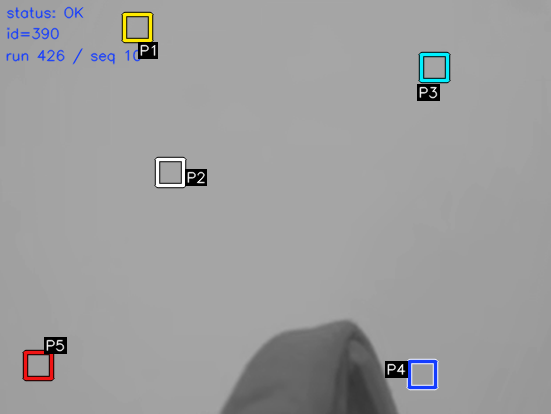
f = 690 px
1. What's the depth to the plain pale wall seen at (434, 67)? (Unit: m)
0.583 m.
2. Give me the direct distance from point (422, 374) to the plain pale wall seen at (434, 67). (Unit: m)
0.254 m.
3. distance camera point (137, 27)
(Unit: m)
0.550 m.
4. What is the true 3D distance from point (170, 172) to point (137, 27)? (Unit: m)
0.106 m.
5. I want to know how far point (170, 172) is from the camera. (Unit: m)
0.544 m.
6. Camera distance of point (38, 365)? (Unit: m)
0.513 m.
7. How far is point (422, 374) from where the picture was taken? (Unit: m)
0.558 m.
